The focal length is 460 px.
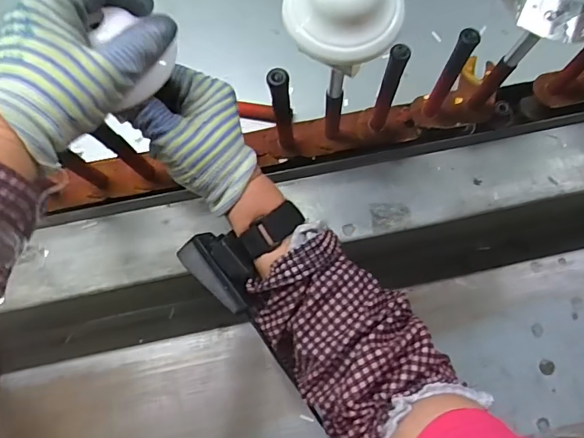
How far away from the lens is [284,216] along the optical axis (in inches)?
14.44

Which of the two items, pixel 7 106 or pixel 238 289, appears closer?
pixel 7 106

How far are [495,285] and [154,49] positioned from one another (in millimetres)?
562

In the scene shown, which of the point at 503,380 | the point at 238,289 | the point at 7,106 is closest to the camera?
the point at 7,106

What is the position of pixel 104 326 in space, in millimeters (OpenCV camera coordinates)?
(-266, 153, 682)

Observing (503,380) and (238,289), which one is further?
(503,380)

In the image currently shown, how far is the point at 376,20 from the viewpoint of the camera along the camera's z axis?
0.973 feet

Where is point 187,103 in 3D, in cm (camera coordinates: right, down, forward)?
(-7.4, -8.3, 32.9)

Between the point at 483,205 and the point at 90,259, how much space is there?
17.24 inches

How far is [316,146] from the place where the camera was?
52.0 cm

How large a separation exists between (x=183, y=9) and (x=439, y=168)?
545 millimetres

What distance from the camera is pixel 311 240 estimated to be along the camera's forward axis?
343 mm

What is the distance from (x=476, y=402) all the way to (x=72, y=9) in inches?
13.98

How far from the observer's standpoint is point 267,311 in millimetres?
352

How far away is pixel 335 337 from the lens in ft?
1.092

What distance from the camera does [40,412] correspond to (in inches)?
25.80

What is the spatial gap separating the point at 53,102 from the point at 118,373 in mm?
505

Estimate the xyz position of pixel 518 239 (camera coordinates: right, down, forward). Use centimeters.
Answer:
(32.4, 3.0, 64.6)

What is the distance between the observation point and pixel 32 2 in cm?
25.4

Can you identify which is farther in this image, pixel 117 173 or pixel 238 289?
pixel 117 173

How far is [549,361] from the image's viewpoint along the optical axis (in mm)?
621

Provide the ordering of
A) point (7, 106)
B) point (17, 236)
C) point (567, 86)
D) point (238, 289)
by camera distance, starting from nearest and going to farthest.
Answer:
point (7, 106), point (17, 236), point (238, 289), point (567, 86)

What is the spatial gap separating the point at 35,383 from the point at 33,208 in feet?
1.598
